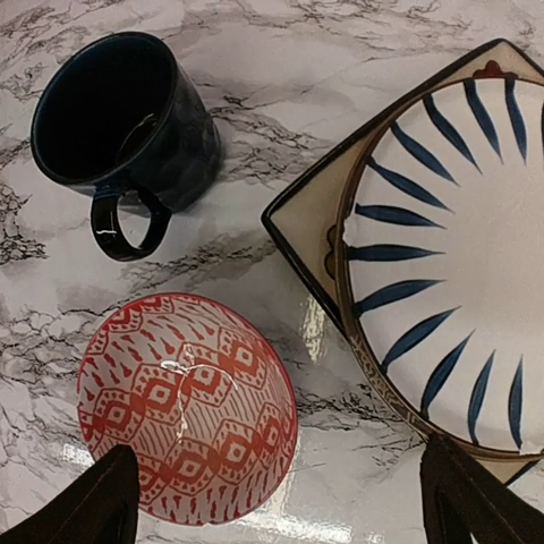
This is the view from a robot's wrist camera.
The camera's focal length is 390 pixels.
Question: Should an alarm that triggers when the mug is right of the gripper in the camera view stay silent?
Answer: Yes.

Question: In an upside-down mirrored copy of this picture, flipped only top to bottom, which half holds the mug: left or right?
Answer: Left.

